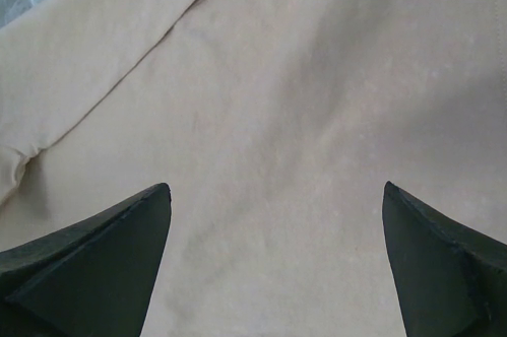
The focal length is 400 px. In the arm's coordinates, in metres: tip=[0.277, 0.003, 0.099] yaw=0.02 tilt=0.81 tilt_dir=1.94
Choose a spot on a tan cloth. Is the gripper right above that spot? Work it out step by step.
Tan cloth: at (367, 45)
Going straight down, the gripper lands at: (333, 158)
Gap right in the picture ~ 0.018 m
Gap up in the picture ~ 0.064 m
Picture right, in the arm's axes = (cos(yaw), sin(yaw)) = (cos(0.02), sin(0.02)) = (1.000, 0.020)
Picture up, in the arm's axes = (-sin(yaw), cos(yaw)) = (-0.020, 1.000)
Move = gap right * picture right + gap up * picture up = 0.018 * (1.000, 0.020) + 0.064 * (-0.020, 1.000) = (0.017, 0.064) m
Goal = tip + move = (0.277, 0.003) + (0.017, 0.064) = (0.294, 0.067) m
Length of the move = sqrt(0.017**2 + 0.064**2) = 0.066 m
Lined up (within 0.02 m)? 0.066 >= 0.02, so no
